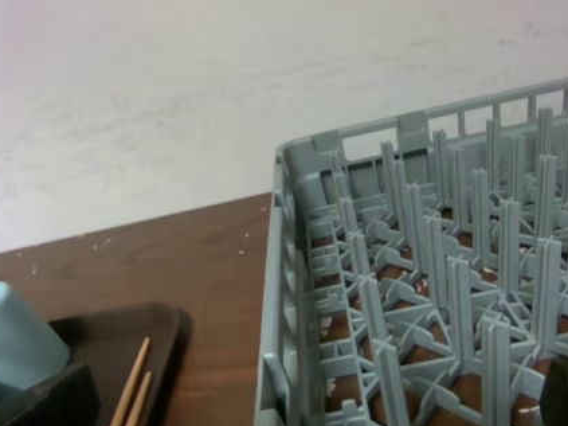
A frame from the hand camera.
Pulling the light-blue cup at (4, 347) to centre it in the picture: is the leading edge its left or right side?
right

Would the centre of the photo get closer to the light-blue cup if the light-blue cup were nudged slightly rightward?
yes

